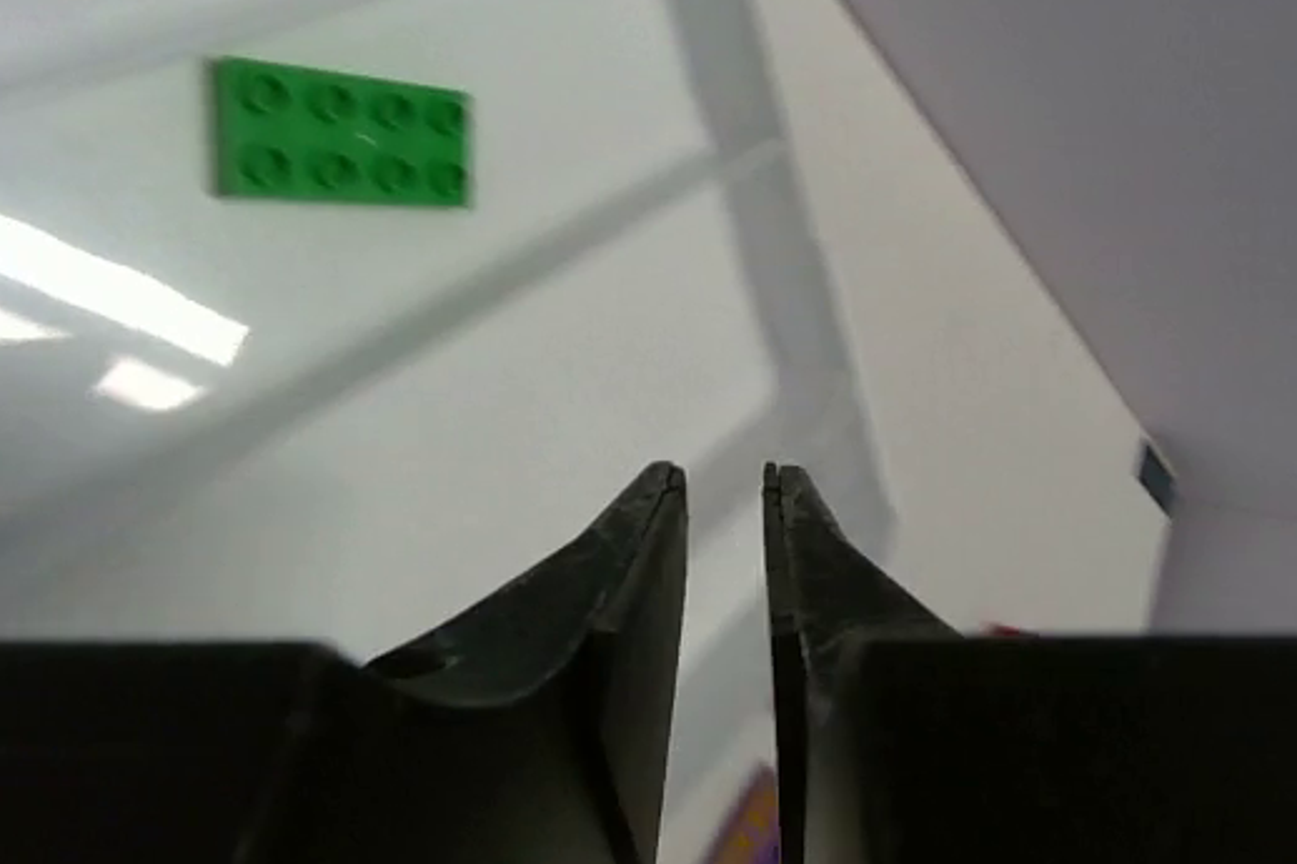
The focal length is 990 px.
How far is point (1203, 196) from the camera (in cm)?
46.5
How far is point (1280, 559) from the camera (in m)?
0.844
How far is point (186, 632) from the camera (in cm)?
23.0
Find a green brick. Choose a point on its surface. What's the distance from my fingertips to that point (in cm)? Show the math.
Where the fingertips would meet: pixel (724, 485), depth ~ 14.9 cm
Green brick: pixel (304, 133), depth ~ 23.3 cm
Ahead = object depth - fingertip depth = 23.3 - 14.9 = 8.4 cm
Right of the fingertips ~ -10.3 cm
Down from the fingertips ~ -7.4 cm
Total distance = sqrt(ahead**2 + right**2 + down**2) = sqrt(8.4**2 + (-10.3)**2 + (-7.4)**2) = 15.2 cm
